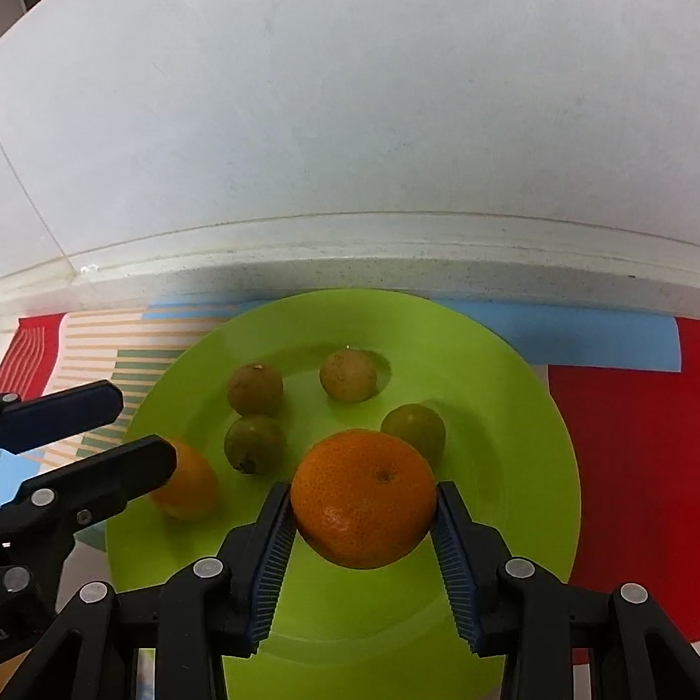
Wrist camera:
Trading the positions of the larger orange near 362,488 and the smaller orange near 189,494, which of them, the larger orange near 362,488 or the smaller orange near 189,494, moves to the left?
(A) the smaller orange (B) the larger orange
B
Two claims: the larger orange near 362,488 is to the left of the smaller orange near 189,494, or the larger orange near 362,488 is to the right of the smaller orange near 189,494, from the camera's view. Which direction appears in the false claim: right or left?
(A) left (B) right
A
Suppose a cable pulls the smaller orange near 189,494 and the larger orange near 362,488 toward the lens at the same speed. Does the smaller orange near 189,494 arrive first?
(A) no (B) yes
A
